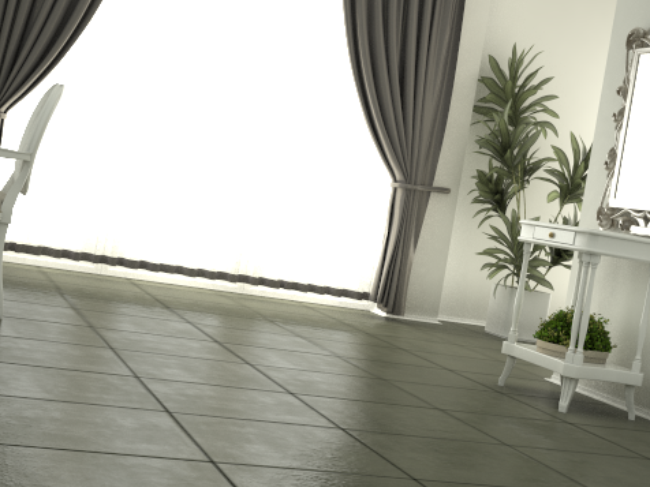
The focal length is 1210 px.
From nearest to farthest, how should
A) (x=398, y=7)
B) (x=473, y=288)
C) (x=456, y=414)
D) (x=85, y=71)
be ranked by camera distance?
1. (x=456, y=414)
2. (x=85, y=71)
3. (x=398, y=7)
4. (x=473, y=288)

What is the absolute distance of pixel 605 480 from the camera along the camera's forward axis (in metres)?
3.82

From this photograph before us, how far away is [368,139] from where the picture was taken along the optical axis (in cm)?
832

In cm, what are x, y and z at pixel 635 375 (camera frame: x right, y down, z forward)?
(137, 58, 528)

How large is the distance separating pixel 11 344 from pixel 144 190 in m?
3.33

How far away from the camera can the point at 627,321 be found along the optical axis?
5727mm

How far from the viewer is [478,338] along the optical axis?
8.00 meters

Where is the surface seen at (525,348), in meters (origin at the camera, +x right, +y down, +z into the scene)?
(0.93, 0.49, 5.60)

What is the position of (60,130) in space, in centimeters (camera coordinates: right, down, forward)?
(-168, -72, 770)

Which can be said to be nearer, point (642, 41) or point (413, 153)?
point (642, 41)

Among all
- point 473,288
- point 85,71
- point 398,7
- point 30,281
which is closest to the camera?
point 30,281

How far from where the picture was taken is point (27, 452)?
299 centimetres

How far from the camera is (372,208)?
27.5 ft

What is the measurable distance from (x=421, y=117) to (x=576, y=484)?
4.86 meters

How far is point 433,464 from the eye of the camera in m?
3.64

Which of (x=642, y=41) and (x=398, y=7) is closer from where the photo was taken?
(x=642, y=41)

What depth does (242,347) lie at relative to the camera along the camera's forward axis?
5.62 m

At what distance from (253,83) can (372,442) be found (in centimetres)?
464

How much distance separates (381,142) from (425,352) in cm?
199

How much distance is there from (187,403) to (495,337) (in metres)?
4.61

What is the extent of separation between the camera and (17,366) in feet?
13.6

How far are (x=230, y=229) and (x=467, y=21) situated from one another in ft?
7.46
